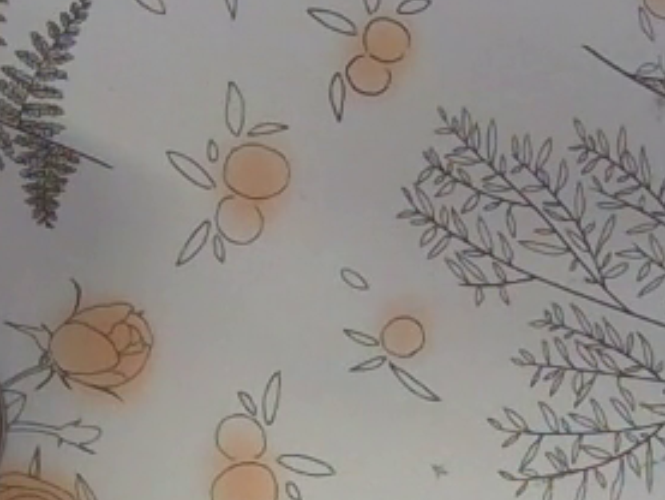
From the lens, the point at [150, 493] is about 19.4 cm away.
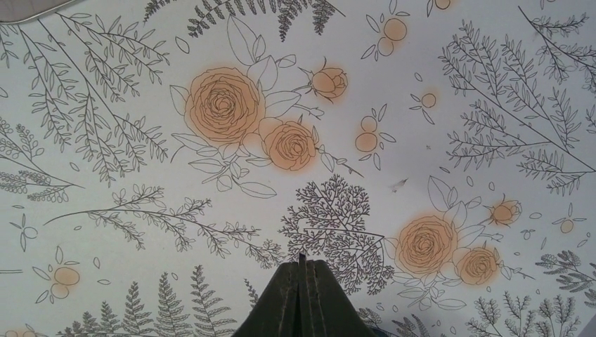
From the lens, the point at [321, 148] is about 16.9 cm away.
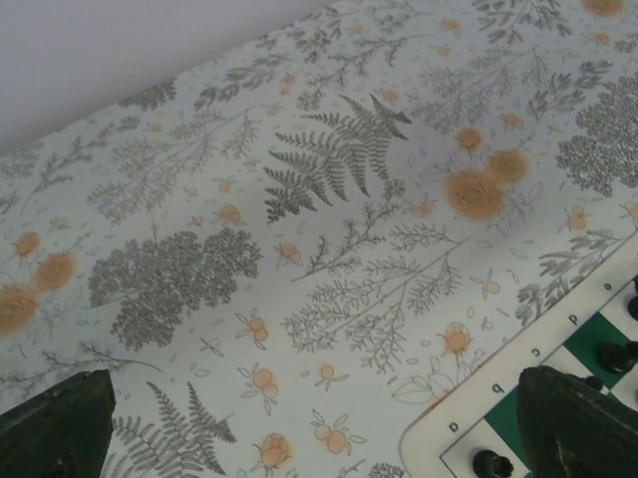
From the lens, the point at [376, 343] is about 29.4 cm away.
